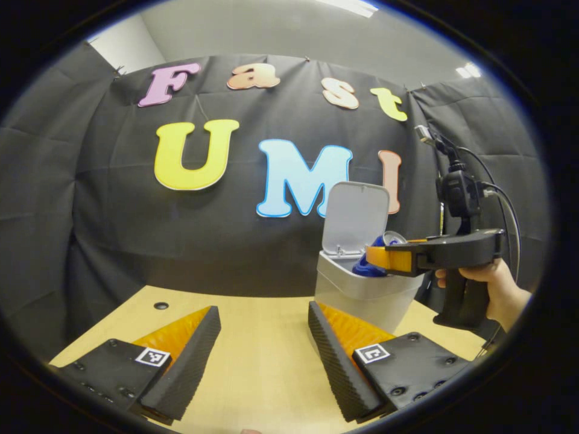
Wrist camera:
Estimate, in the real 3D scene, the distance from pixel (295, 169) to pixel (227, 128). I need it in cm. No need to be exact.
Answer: 35
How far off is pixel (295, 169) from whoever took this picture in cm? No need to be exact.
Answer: 76
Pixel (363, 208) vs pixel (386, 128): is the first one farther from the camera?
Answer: No
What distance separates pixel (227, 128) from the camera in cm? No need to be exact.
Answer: 70
